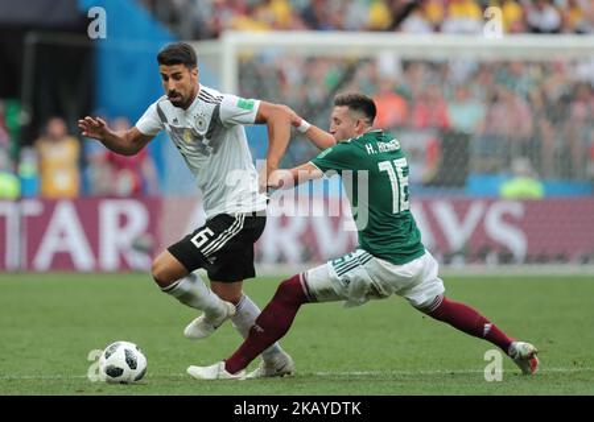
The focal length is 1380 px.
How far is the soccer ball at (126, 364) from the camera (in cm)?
876.6
